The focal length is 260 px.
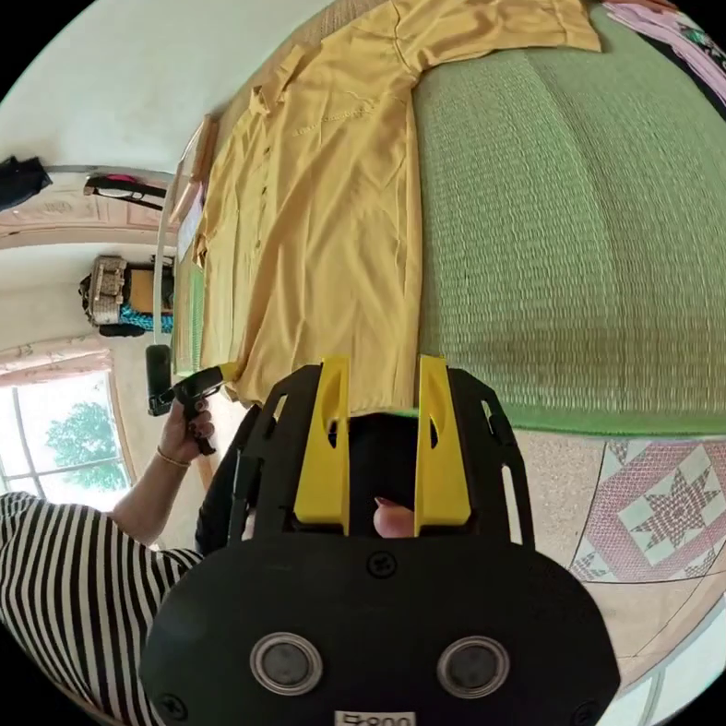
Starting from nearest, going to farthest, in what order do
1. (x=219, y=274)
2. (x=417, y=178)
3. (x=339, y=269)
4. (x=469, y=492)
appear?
1. (x=469, y=492)
2. (x=417, y=178)
3. (x=339, y=269)
4. (x=219, y=274)

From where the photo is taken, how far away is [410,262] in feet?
0.760

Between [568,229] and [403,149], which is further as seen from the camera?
[403,149]

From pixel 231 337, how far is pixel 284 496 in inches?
21.73

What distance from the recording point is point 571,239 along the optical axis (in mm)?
144

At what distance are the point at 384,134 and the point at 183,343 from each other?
3.292 ft

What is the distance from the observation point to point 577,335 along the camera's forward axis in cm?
14.9

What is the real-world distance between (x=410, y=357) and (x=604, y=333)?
0.167 meters

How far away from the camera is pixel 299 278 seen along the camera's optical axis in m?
0.355

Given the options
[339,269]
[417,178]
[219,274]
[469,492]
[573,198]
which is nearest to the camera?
[469,492]

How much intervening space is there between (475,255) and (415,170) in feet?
0.390

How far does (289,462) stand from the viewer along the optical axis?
0.234 feet

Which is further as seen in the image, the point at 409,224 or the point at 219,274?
the point at 219,274

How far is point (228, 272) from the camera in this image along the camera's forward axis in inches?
21.51

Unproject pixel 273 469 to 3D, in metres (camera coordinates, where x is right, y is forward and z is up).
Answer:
(-0.027, 0.070, -0.031)

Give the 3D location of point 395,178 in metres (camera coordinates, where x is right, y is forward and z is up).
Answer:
(0.032, 0.240, 0.202)

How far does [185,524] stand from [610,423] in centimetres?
432.1

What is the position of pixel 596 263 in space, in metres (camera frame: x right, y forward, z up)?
(0.171, 0.133, 0.075)

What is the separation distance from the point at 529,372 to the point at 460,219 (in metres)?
0.149

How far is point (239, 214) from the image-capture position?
0.508 m

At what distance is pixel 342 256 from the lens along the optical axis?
0.971ft

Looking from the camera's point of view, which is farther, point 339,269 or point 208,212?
point 208,212

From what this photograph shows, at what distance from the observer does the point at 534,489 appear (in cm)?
67.7
